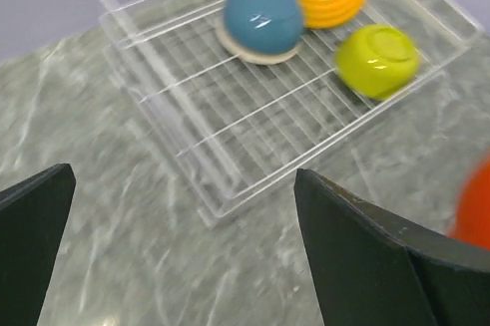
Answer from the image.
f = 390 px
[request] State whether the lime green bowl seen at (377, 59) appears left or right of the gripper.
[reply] Right
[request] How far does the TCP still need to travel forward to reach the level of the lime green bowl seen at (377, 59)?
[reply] Approx. 31.0 centimetres
